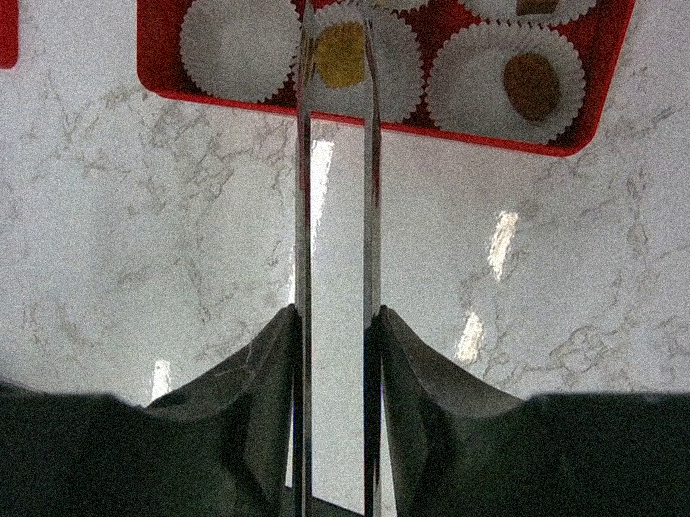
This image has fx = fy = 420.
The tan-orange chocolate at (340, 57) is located 9.8 centimeters from the end effector's fingertips.
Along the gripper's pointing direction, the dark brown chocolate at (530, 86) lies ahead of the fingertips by 14.2 centimeters.
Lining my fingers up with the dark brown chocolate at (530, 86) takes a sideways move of 10.7 centimeters to the right.
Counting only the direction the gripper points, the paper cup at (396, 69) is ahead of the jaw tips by 16.7 centimeters.
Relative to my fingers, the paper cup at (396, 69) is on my right.
